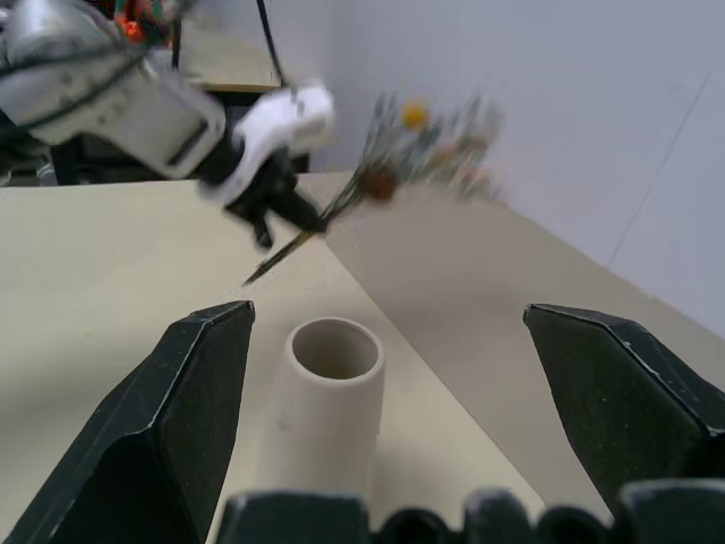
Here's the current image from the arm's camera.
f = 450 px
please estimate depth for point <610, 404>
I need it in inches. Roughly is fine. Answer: Around 3 inches
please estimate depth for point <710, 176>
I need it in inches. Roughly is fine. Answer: Around 21 inches
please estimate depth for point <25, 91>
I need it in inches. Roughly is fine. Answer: Around 9 inches
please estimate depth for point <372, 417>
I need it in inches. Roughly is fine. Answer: Around 10 inches
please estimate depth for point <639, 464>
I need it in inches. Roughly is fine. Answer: Around 3 inches
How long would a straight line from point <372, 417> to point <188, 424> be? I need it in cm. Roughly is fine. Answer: Around 21 centimetres
